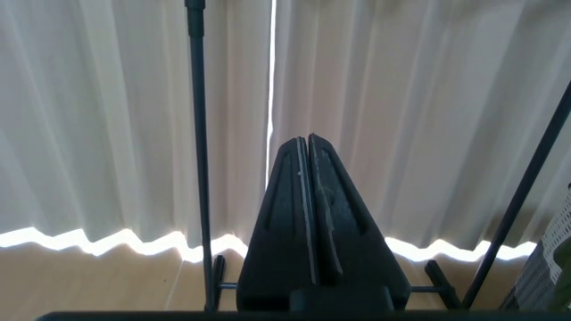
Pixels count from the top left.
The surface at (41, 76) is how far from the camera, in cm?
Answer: About 79.6 cm.
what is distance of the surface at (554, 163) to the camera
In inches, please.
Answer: That's 37.3 in.
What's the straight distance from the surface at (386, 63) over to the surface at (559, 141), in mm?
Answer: Looks like 642 mm.
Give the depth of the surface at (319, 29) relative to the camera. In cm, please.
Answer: It's about 76.2 cm away.
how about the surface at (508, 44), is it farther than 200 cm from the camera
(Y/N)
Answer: N.
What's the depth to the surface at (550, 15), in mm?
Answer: Its depth is about 742 mm.
